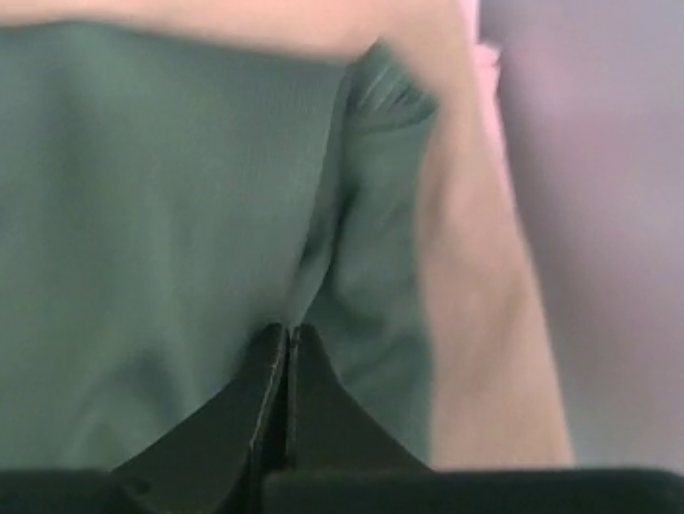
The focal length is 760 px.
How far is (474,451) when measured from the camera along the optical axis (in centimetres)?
17.6

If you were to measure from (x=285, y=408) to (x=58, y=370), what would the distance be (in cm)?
7.0

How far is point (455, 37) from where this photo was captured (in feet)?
0.572

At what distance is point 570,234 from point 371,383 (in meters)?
0.101

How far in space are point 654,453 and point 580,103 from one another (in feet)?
0.344

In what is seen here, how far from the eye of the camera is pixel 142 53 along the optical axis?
6.26 inches

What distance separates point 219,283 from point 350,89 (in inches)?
1.96

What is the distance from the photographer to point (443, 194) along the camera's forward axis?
0.175m

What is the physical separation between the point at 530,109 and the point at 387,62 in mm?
89

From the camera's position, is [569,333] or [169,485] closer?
[169,485]

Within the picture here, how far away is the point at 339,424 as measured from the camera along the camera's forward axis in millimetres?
96

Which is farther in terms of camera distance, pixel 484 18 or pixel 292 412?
pixel 484 18

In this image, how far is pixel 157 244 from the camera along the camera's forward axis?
0.153m

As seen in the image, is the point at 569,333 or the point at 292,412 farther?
the point at 569,333

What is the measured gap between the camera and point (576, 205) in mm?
229

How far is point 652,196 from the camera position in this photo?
199mm

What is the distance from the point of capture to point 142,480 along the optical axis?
7.6 centimetres

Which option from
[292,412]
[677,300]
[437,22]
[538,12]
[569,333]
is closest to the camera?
[292,412]

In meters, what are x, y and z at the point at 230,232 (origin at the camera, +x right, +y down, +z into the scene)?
(-0.023, -0.005, 0.154)

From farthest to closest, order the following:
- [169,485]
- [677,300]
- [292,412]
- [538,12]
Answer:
[538,12] → [677,300] → [292,412] → [169,485]

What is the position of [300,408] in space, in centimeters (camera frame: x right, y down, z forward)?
(-0.6, 2.0, 10.0)

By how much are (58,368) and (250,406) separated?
67 mm

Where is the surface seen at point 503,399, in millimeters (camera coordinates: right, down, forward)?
(37, 33, 178)
